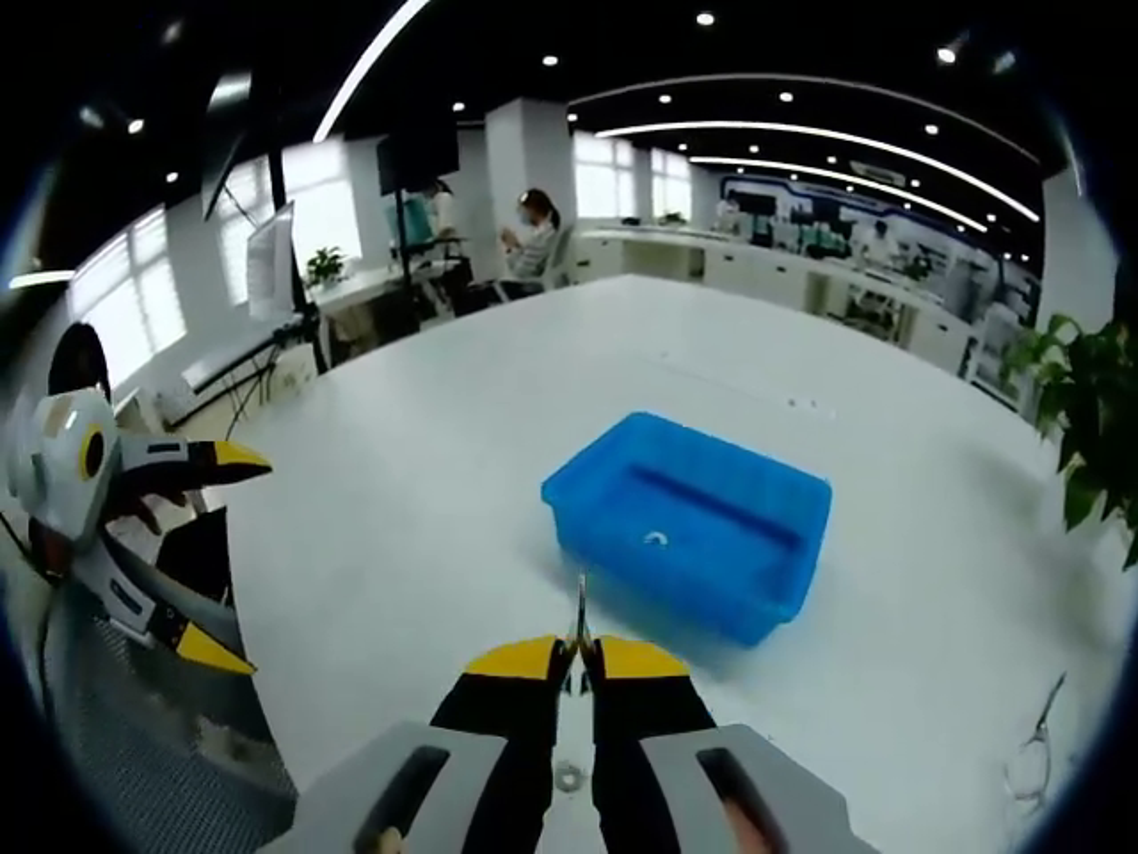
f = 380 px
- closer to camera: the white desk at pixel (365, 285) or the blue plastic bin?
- The blue plastic bin.
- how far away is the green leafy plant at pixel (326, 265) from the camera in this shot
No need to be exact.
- 2165 millimeters.
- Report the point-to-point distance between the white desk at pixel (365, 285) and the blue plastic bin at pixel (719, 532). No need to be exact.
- 2225 millimeters.
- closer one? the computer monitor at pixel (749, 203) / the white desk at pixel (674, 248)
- The white desk.
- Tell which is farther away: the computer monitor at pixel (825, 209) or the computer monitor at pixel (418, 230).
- The computer monitor at pixel (825, 209).
